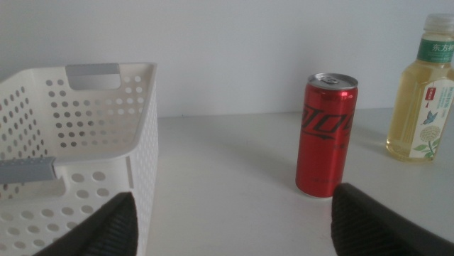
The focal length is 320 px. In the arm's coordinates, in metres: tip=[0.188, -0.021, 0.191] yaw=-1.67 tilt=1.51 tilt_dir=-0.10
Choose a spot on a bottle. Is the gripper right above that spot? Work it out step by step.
Bottle: pixel (424, 97)
Spot straight below the gripper: below the image
Gap right in the image ≈ 0.269 m
Gap up in the image ≈ 0.320 m
Image right, in the arm's axes = (cos(yaw), sin(yaw)) = (cos(-1.67), sin(-1.67)) = (-0.099, -0.995)
Image up, in the arm's axes = (-sin(yaw), cos(yaw)) = (0.995, -0.099)
Move = gap right * image right + gap up * image up = 0.269 * (-0.099, -0.995) + 0.320 * (0.995, -0.099) = (0.292, -0.299) m
Target = tip + move = (0.188, -0.021) + (0.292, -0.299) = (0.480, -0.320) m
Distance to move = sqrt(0.292^2 + (-0.299)^2) = 0.418 m
Lined up (within 0.02 m)? 0.418 >= 0.02, so no
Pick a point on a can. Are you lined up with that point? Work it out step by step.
Can: pixel (331, 88)
Spot straight below the gripper: below the image
Gap right in the image ≈ 0.106 m
Gap up in the image ≈ 0.221 m
Image right, in the arm's axes = (cos(yaw), sin(yaw)) = (cos(-1.67), sin(-1.67)) = (-0.099, -0.995)
Image up, in the arm's axes = (-sin(yaw), cos(yaw)) = (0.995, -0.099)
Move = gap right * image right + gap up * image up = 0.106 * (-0.099, -0.995) + 0.221 * (0.995, -0.099) = (0.209, -0.127) m
Target = tip + move = (0.188, -0.021) + (0.209, -0.127) = (0.397, -0.148) m
Distance to move = sqrt(0.209^2 + (-0.127)^2) = 0.245 m
Lined up (within 0.02 m)? 0.245 >= 0.02, so no
